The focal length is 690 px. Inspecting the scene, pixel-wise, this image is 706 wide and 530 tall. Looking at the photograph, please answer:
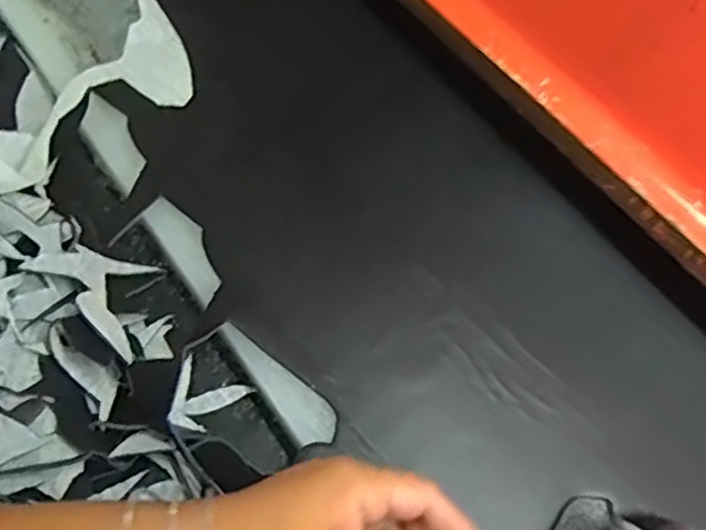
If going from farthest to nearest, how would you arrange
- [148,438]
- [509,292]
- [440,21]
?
[509,292] > [440,21] > [148,438]

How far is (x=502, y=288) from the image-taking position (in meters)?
0.58

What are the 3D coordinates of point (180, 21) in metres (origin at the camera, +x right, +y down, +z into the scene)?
(-0.153, -0.216, 0.600)

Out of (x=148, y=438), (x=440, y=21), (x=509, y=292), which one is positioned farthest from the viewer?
(x=509, y=292)

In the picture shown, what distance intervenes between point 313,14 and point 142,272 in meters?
0.34

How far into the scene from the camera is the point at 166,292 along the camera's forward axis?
1.654ft

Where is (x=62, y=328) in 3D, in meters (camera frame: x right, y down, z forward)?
(-0.197, 0.042, 0.460)

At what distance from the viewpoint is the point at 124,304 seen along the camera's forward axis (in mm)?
502

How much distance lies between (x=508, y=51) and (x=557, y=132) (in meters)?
0.07

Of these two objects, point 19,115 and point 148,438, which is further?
point 19,115

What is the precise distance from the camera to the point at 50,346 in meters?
0.46

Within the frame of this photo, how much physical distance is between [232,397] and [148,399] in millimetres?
57

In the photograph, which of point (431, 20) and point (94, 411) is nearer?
point (94, 411)

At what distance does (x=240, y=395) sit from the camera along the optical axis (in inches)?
18.77

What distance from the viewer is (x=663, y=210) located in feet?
1.48

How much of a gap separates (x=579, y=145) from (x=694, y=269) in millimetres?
108

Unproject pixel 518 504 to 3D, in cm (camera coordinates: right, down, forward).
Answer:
(10.1, 14.7, 43.1)

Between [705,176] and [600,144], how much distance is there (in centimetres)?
6.7

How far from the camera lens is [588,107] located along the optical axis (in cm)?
47.9

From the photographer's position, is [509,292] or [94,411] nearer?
[94,411]

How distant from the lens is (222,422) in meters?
0.47

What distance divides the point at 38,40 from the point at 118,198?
0.519ft

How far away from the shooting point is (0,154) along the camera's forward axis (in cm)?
48.7
